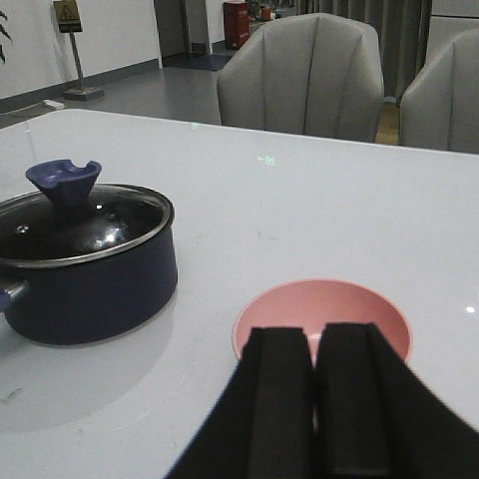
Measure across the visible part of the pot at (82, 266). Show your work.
Actual size ~ 15.6 cm
Opposite edges: (81, 168), (81, 342)
Apparent size = 342 - 168 = 174 px
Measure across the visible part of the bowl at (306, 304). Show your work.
Actual size ~ 13.3 cm
Opposite edges: (237, 320), (406, 320)
Apparent size = 406 - 237 = 169 px
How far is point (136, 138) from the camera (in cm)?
94.4
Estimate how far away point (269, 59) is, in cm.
138.8
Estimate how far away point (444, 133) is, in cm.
124.0
